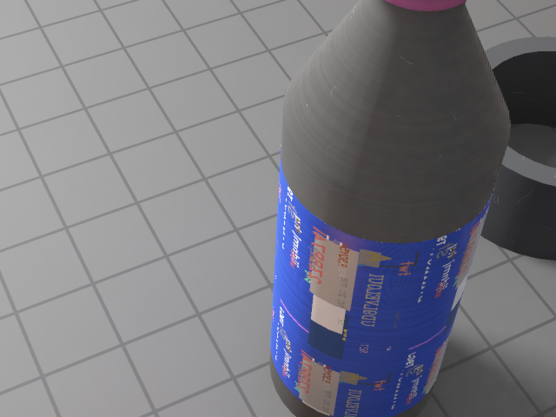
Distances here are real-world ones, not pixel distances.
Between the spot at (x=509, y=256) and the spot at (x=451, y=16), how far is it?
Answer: Approx. 21.2cm
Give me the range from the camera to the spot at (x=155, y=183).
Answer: Approx. 47.0cm
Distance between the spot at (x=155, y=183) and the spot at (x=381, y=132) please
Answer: Approx. 21.6cm
